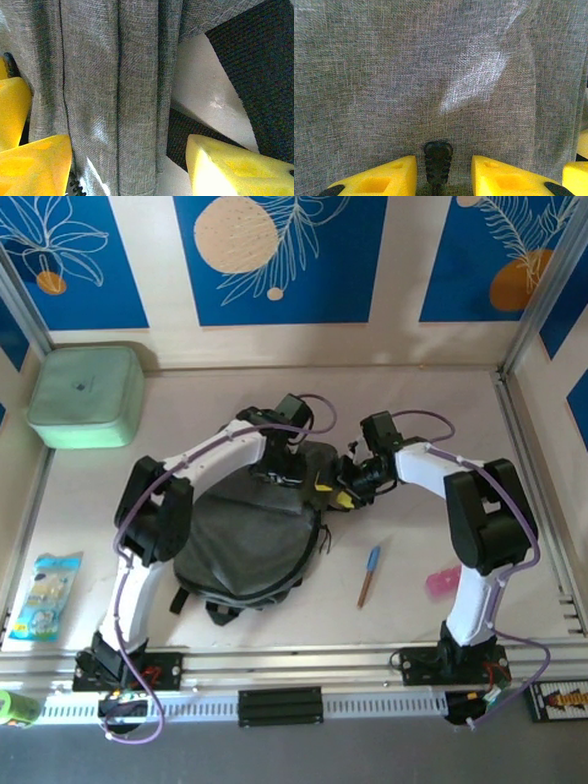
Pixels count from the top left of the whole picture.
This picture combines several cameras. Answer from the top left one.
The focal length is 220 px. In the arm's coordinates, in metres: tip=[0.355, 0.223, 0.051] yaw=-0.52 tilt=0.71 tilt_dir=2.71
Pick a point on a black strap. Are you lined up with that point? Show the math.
Black strap: pixel (267, 72)
Spot straight below the gripper: (129, 145)
Gap right in the image ≈ 0.036 m
Gap up in the image ≈ 0.036 m
Image right, in the arm's axes = (cos(yaw), sin(yaw)) = (cos(-0.52), sin(-0.52)) = (0.868, -0.497)
Image up, in the arm's axes = (-sin(yaw), cos(yaw)) = (0.497, 0.868)
Move = gap right × image right + gap up × image up = 0.036 × (0.868, -0.497) + 0.036 × (0.497, 0.868) = (0.049, 0.013) m
Goal = tip + move = (0.355, 0.223) + (0.049, 0.013) = (0.404, 0.236) m
Length of the move = √(0.049² + 0.013²) = 0.051 m
Lined up (within 0.02 m)? 0.051 ≥ 0.02, so no
